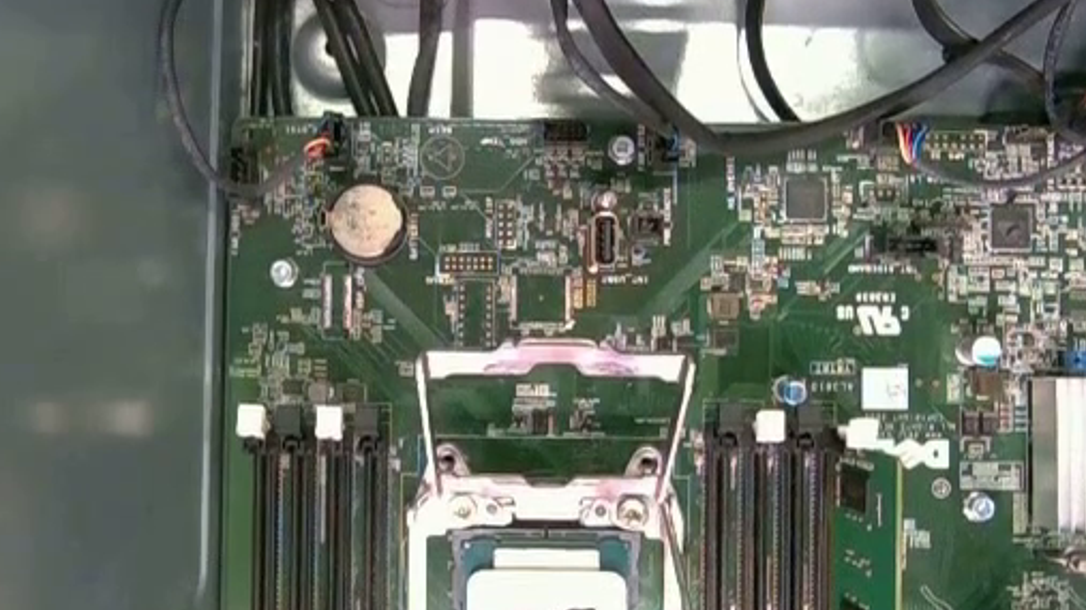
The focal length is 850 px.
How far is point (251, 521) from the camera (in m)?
0.233
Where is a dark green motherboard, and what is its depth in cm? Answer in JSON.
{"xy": [836, 294], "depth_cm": 23.8}
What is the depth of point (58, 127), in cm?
15.4
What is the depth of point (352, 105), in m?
0.257
